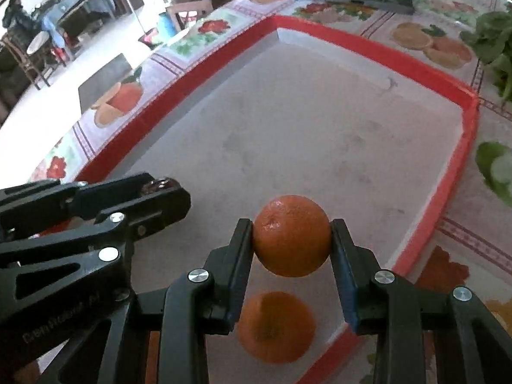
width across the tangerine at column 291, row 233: 0.032 m
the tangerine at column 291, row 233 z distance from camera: 0.098 m
